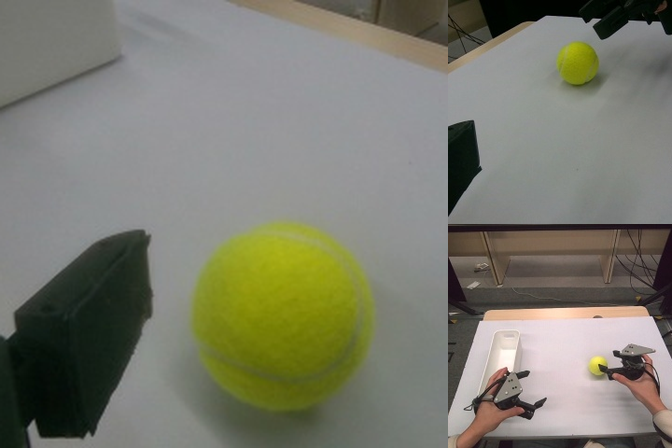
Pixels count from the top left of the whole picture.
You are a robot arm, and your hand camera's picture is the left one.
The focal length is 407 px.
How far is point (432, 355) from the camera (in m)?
0.180
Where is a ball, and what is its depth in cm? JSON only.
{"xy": [282, 312], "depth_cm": 12.7}
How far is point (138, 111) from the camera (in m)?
0.317
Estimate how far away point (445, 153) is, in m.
0.278
